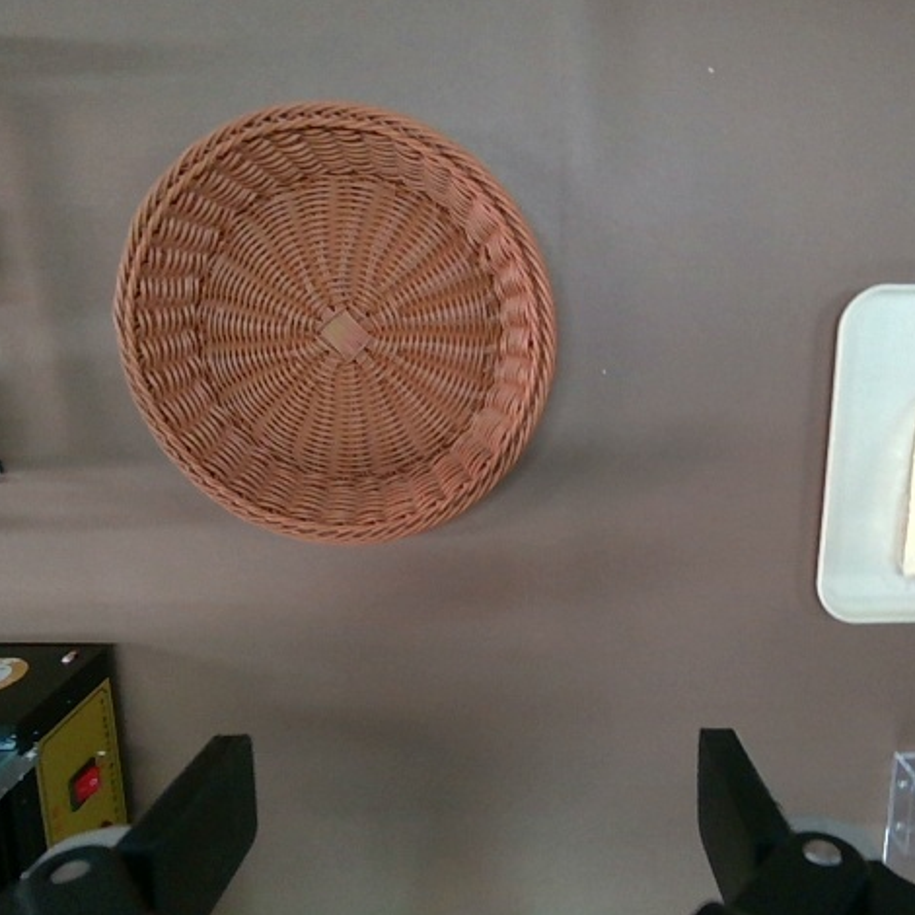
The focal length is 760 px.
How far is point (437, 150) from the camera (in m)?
0.481
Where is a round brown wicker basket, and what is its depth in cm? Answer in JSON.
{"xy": [337, 324], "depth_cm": 54.6}
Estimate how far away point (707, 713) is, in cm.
63.2
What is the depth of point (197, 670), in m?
0.620
